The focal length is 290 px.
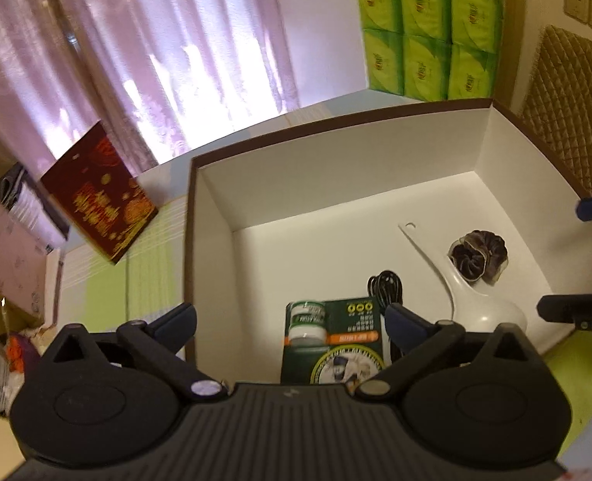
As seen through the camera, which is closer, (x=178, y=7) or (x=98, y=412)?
(x=98, y=412)

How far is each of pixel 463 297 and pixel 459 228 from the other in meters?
0.091

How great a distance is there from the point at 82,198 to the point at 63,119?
1.060 metres

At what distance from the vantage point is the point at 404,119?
0.844 feet

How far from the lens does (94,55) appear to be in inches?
29.04

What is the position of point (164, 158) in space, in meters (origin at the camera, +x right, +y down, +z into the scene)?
(-0.620, -0.388, 1.224)

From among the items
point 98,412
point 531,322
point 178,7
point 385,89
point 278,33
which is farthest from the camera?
point 278,33

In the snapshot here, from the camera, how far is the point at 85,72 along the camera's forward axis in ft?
2.530

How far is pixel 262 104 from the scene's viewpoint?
129.1cm

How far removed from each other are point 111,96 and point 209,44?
46.8cm

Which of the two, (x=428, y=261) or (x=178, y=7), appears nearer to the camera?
(x=428, y=261)

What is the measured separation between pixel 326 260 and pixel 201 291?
0.147 meters

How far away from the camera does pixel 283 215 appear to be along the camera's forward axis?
1.098ft

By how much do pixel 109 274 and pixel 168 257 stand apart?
10.1 cm

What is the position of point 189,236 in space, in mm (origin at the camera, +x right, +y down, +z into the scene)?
(-78, -3, 202)

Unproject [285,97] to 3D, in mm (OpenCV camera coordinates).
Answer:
(-48, -707, 1308)

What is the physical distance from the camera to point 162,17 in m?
0.804

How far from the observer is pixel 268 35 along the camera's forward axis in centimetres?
102.6

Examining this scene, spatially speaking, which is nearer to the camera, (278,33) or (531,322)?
(531,322)

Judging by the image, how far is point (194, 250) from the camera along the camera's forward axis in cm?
20.0

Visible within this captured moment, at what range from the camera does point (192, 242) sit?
0.201 metres

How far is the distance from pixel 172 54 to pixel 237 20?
310 mm

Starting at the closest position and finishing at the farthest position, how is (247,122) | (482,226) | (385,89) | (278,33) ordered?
(482,226)
(385,89)
(278,33)
(247,122)
